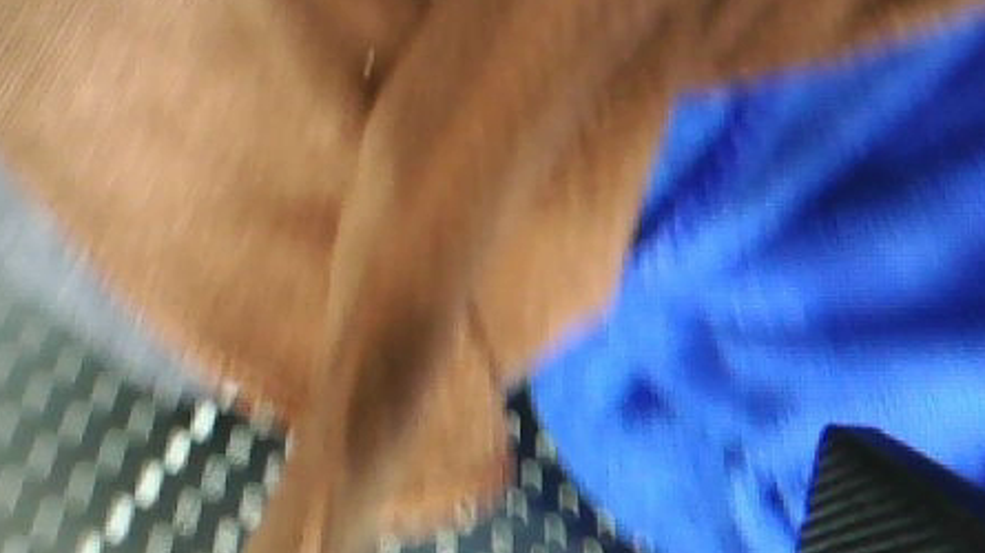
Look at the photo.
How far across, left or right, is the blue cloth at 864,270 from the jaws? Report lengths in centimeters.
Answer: 7.8 centimeters right
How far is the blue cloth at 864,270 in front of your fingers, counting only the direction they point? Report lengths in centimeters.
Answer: 5.5 centimeters
